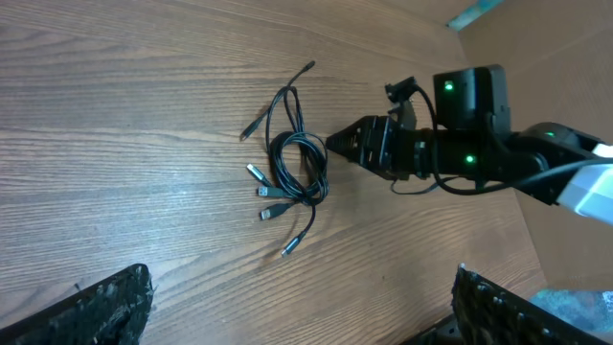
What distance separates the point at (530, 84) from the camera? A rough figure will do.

0.84 meters.

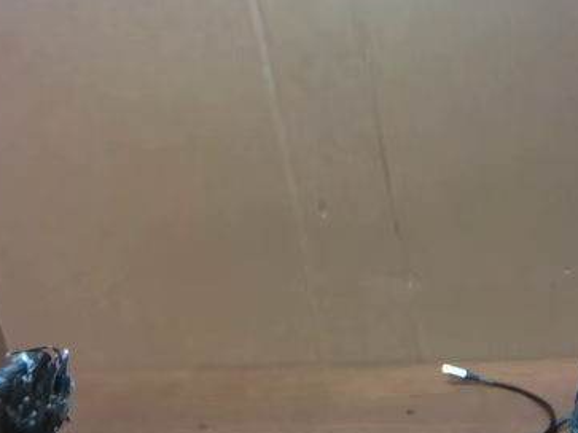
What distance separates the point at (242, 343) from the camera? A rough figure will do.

0.81 meters.

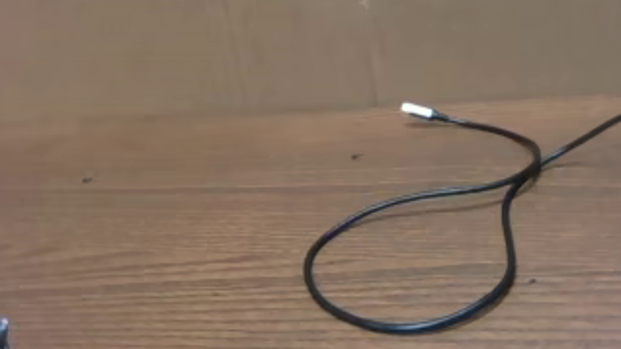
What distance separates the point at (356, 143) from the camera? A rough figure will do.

0.59 meters.

